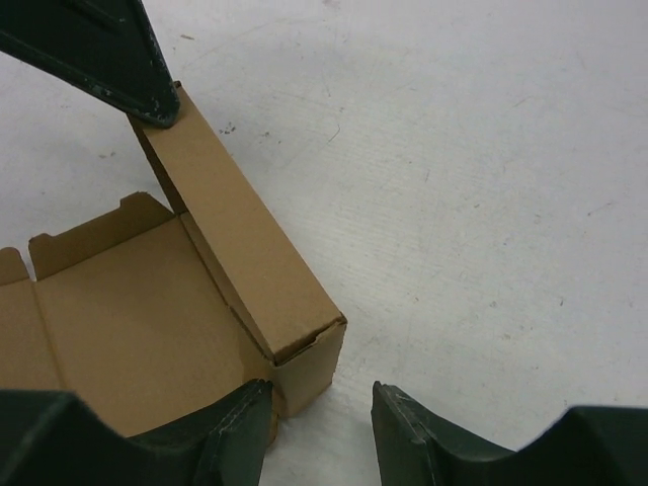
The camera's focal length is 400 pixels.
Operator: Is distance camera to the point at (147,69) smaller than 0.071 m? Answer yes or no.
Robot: No.
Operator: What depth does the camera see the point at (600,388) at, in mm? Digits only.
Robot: 186
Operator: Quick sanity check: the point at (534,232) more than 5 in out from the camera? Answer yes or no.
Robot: Yes.
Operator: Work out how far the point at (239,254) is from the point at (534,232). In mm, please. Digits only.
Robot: 183
